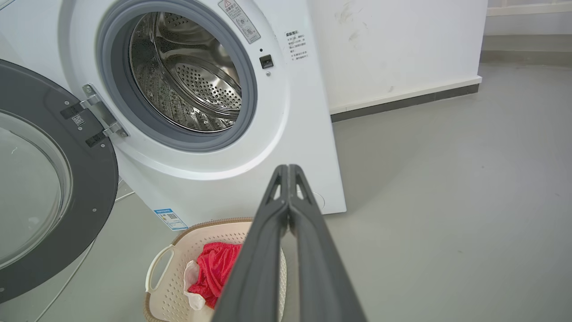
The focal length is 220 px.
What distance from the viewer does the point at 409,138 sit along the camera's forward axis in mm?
880

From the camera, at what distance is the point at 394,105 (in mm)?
1049

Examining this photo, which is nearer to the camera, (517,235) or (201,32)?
(517,235)

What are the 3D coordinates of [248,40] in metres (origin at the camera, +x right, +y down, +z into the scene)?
(-0.065, -0.219, 0.407)

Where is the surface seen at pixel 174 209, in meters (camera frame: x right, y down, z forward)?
(-0.354, 0.161, 0.707)

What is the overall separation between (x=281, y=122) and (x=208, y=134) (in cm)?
21.0

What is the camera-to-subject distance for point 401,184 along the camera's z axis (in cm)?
71.6

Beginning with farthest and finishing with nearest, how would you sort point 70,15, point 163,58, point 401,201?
point 163,58
point 401,201
point 70,15

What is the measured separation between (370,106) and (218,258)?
0.929 metres

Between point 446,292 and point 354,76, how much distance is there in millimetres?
849

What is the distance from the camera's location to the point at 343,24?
876 mm

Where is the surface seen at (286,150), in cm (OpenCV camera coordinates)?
(0.6, -1.9, 52.8)

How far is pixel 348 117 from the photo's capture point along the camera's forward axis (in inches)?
43.83

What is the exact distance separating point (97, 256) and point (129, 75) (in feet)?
2.550

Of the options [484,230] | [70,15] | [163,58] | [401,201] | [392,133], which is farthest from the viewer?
[392,133]

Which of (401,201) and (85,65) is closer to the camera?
(85,65)

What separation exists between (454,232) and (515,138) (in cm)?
46.6

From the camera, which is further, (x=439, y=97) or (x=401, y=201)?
(x=439, y=97)

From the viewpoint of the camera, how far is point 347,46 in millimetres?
922

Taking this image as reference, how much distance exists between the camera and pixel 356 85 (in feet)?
3.327

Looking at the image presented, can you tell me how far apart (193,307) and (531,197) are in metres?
0.903

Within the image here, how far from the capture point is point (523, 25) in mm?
1126

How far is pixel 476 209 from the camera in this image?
576 millimetres
